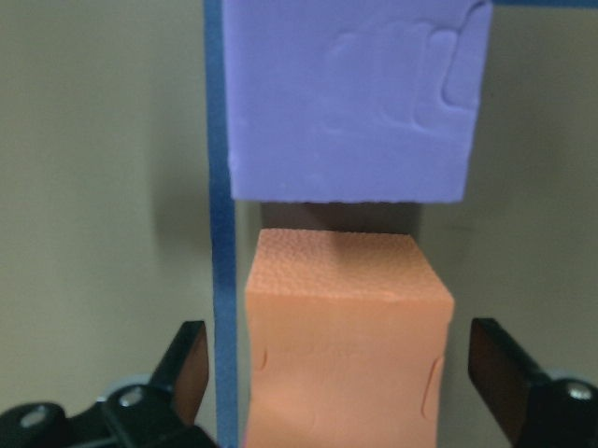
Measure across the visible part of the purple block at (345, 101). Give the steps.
Actual size ~ 6.0 cm
Opposite edges: (227, 101), (478, 101)
Size in pixels = 478 - 227 = 251 px
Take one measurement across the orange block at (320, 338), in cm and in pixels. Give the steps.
Actual size ~ 5.5 cm
Opposite edges: (250, 338), (445, 338)
Size in pixels = 445 - 250 = 195 px
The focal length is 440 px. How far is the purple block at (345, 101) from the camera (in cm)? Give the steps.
Depth = focal length * actual size / size in pixels = 440 * 6.0 / 251 = 10.5 cm
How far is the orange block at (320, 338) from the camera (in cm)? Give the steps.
Depth = focal length * actual size / size in pixels = 440 * 5.5 / 195 = 12.4 cm
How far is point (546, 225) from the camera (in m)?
0.175
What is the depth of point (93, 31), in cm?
15.5
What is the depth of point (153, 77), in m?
0.160
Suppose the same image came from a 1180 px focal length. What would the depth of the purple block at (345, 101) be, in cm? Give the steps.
Depth = focal length * actual size / size in pixels = 1180 * 6.0 / 251 = 28.2 cm
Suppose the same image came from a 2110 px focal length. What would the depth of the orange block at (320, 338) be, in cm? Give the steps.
Depth = focal length * actual size / size in pixels = 2110 * 5.5 / 195 = 59.5 cm
